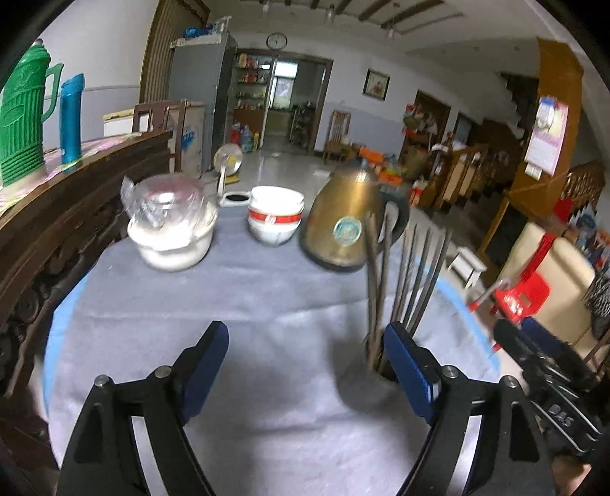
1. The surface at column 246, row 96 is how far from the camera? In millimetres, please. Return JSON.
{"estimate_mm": 3460}
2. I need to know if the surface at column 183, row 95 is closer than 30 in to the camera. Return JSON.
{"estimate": false}
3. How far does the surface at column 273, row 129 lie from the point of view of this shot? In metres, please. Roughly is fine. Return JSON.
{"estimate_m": 4.19}
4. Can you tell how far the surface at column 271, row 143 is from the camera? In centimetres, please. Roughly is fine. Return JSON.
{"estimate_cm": 430}
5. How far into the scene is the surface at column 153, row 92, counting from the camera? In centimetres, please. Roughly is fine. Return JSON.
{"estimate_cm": 156}
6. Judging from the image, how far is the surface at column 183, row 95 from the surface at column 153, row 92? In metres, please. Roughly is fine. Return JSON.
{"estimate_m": 0.39}
